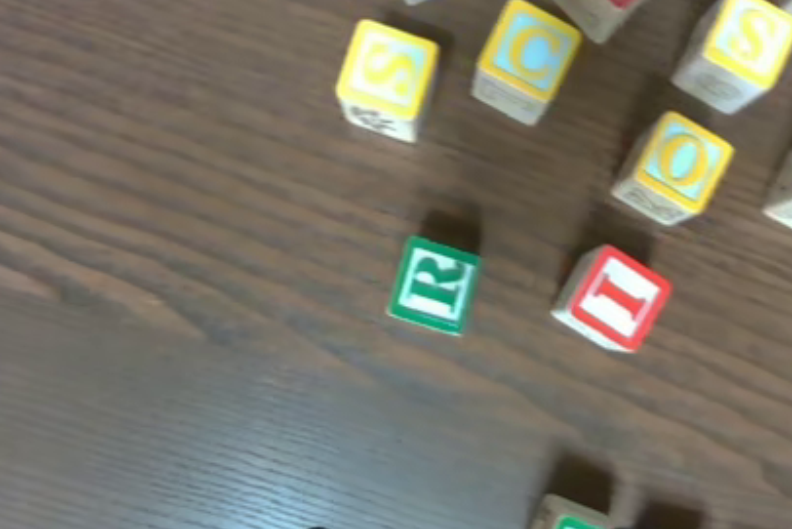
Q: How broad is the yellow cube @ column 387, row 79? Tell me briefly.
A: Looks like 3.2cm.
